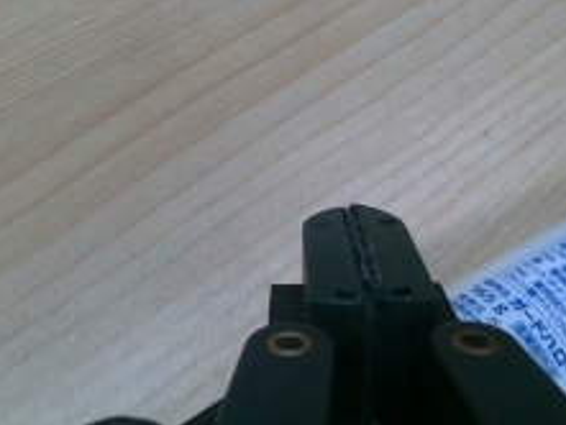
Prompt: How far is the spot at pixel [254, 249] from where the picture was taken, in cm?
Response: 13.9 cm

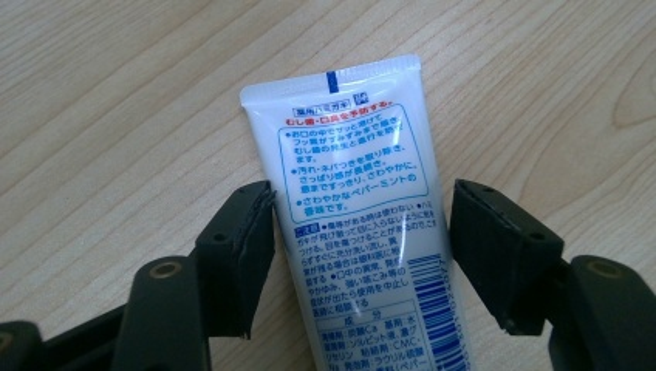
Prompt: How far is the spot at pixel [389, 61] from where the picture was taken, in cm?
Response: 11.5 cm

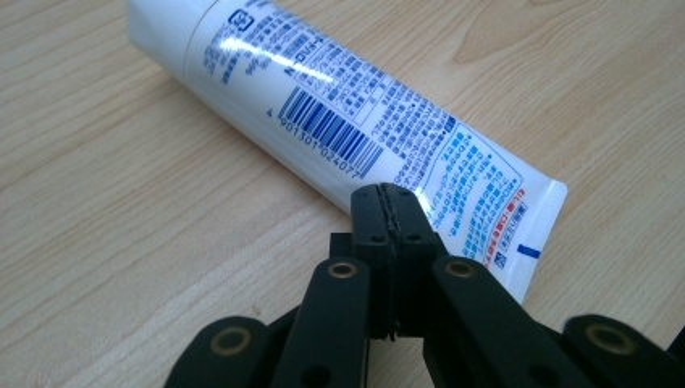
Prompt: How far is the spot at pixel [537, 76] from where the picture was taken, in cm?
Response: 15.3 cm

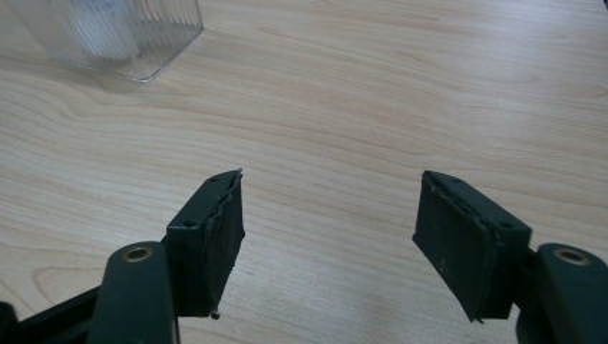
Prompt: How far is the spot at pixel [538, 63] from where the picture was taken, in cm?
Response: 22.4 cm

